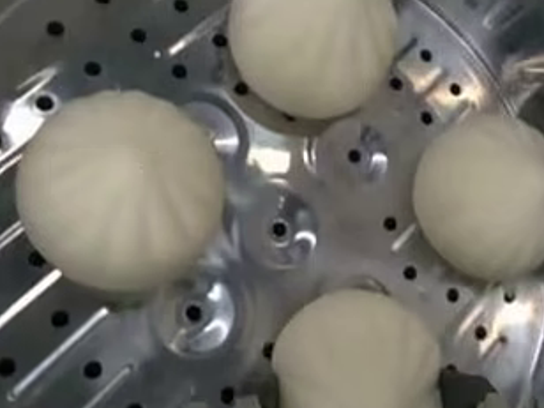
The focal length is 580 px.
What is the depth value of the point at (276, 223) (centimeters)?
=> I'd estimate 25.8 centimeters.
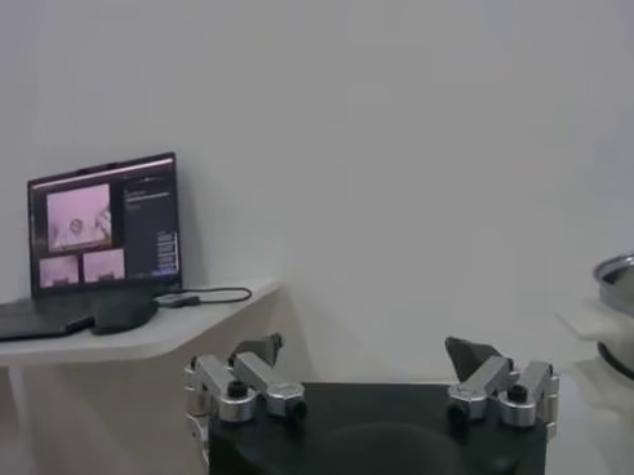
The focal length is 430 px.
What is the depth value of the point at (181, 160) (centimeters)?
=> I'd estimate 83.8 centimeters.
